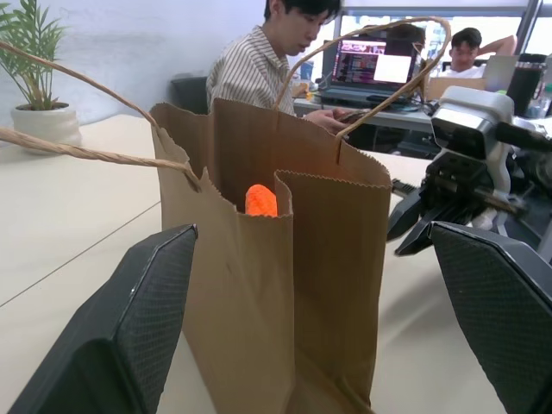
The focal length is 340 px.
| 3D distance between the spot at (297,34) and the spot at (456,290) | 37 inches. |
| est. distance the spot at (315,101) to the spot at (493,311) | 45 inches. |
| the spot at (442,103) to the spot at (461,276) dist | 9 inches. |
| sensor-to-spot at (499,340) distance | 3 inches. |
